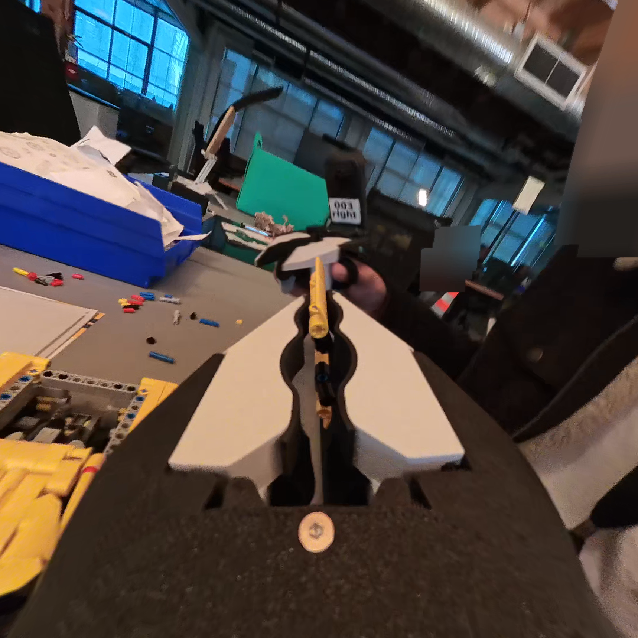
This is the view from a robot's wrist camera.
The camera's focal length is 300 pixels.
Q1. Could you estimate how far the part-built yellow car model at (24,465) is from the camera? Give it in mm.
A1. 126

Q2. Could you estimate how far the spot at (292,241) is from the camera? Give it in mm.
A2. 305

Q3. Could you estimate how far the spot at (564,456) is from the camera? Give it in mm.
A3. 248

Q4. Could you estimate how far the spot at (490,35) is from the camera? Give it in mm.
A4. 2797

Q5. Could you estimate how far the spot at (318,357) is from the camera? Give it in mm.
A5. 143

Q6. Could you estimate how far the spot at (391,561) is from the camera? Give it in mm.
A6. 46

